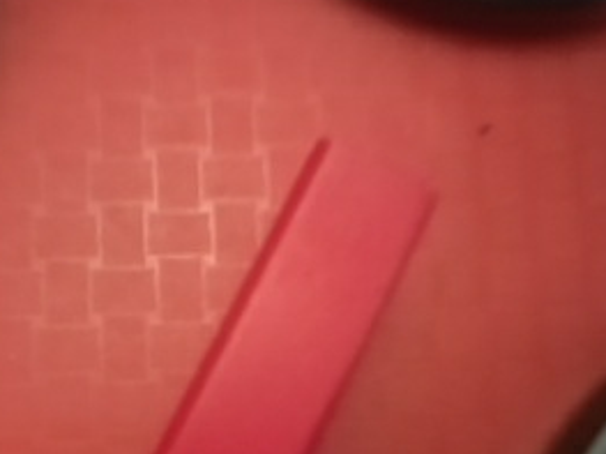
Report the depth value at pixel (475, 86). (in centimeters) Roughly 12.1 cm.
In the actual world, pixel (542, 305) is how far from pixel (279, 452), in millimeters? Roughly 54 mm.
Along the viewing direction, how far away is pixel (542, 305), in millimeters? Roughly 114 mm.
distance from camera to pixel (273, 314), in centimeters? Roughly 8.0 cm.
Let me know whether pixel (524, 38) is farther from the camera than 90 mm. Yes.
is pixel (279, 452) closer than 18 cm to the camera Yes.
